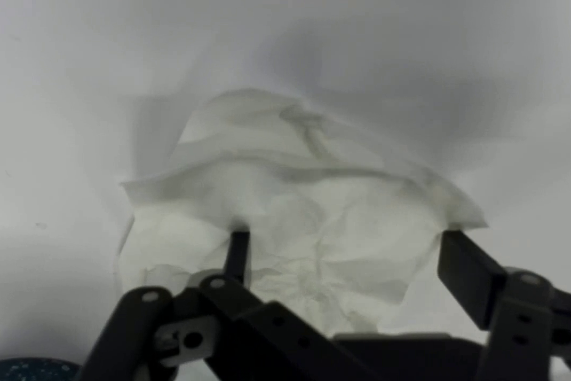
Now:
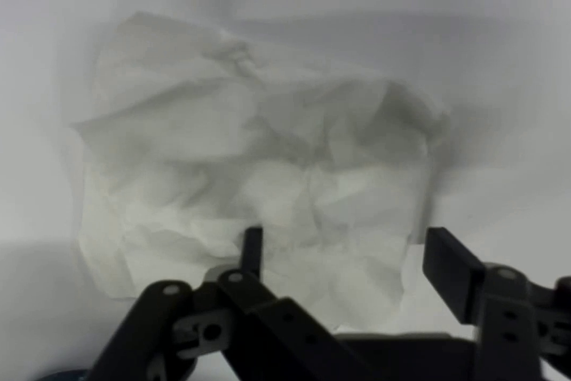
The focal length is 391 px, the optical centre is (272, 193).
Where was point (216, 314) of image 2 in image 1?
on the gripper
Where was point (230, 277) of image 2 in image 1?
on the gripper
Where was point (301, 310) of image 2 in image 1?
on the gripper
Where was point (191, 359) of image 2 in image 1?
on the gripper
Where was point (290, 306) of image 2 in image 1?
on the gripper
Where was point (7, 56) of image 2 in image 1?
out of view
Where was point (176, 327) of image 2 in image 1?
on the gripper
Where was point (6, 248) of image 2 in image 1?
out of view
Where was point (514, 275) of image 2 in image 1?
on the gripper
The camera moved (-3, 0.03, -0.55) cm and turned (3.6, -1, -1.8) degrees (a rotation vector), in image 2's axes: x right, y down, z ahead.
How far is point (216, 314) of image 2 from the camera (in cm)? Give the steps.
Same point in image 1: it moves with the camera, so can't triangulate
Estimated depth ≈ 11.4 cm
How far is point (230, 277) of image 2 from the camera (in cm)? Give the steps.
Same point in image 1: it moves with the camera, so can't triangulate
Estimated depth ≈ 12.0 cm
